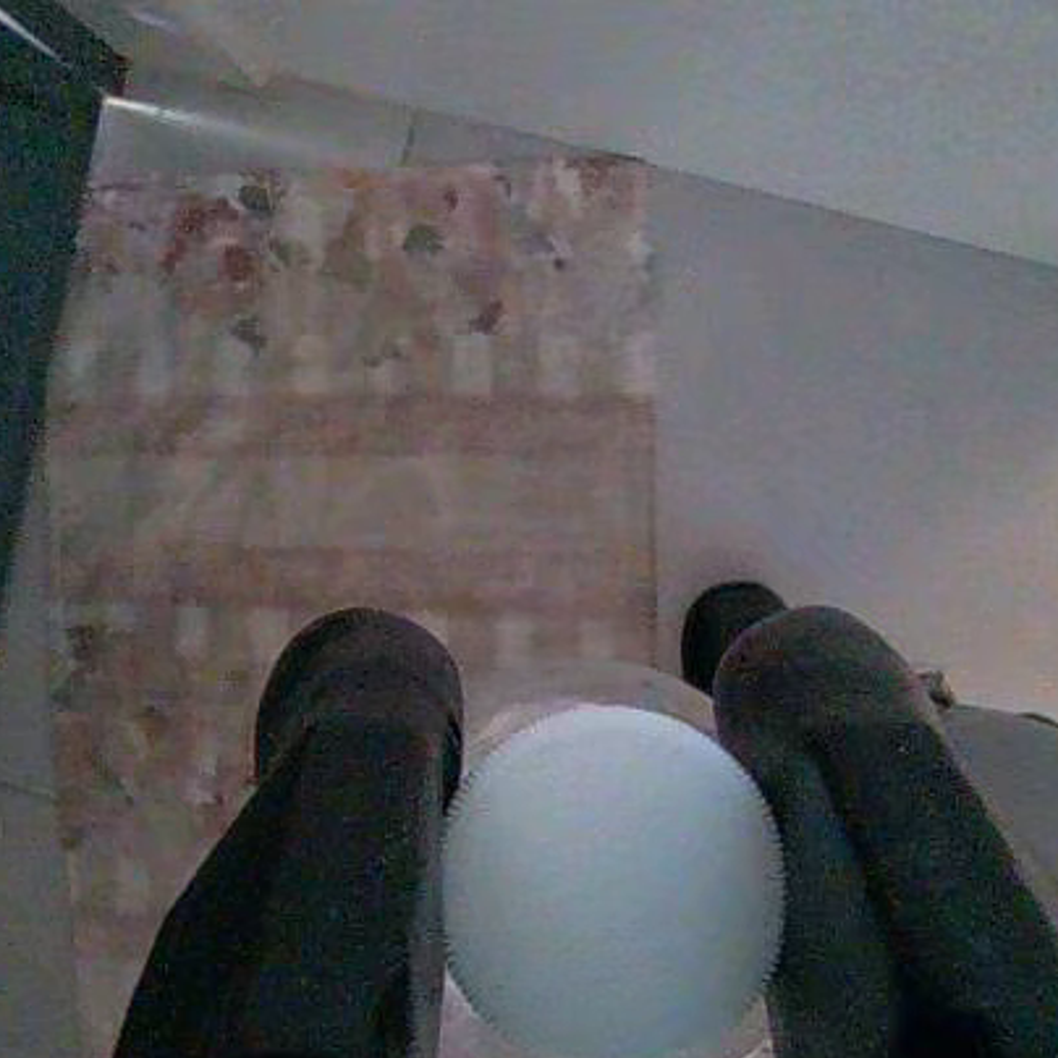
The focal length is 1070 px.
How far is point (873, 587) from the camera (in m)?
0.609
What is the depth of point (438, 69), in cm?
53.4
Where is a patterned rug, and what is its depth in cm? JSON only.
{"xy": [339, 391], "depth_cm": 63.6}
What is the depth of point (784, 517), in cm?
61.1
